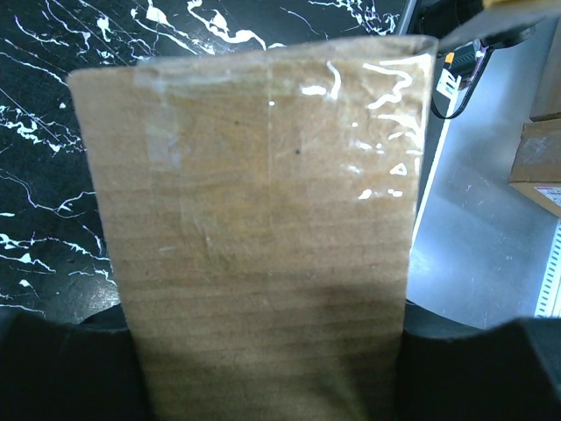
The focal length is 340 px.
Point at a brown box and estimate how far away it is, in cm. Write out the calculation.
Pixel: (536, 167)
Opposite edges: (535, 123), (535, 201)
Apparent span = 201 − 123 = 78 px
True span ≈ 12.9 cm
Distance = focal length × true span ÷ apparent span = 340 × 12.9 ÷ 78 = 56.2 cm
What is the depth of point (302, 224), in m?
0.064
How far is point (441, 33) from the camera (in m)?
0.428
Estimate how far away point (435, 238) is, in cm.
49.0
